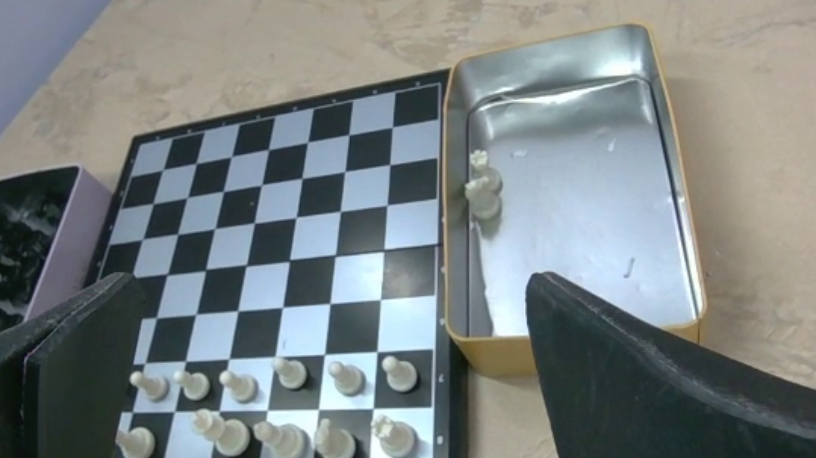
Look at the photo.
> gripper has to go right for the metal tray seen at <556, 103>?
Yes
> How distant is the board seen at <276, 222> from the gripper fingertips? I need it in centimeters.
Distance is 29 cm.
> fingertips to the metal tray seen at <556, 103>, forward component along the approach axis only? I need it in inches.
The metal tray seen at <556, 103> is 9 in ahead.
